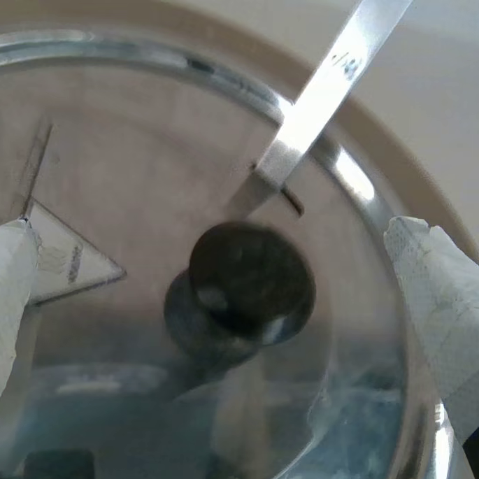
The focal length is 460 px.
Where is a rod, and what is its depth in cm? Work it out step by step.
Location: (319, 98)
Opposite edges: (314, 73), (347, 96)
Size in the image = √((347 - 314)² + (96 - 73)²) = 40 px
True size ≈ 1.6 cm
Depth = focal length × true size / size in the image = 460 × 1.6 / 40 = 18.4 cm
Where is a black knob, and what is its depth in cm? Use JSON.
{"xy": [249, 280], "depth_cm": 14.2}
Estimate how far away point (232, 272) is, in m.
0.142
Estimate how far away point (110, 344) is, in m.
0.153
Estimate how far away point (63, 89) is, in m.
0.195
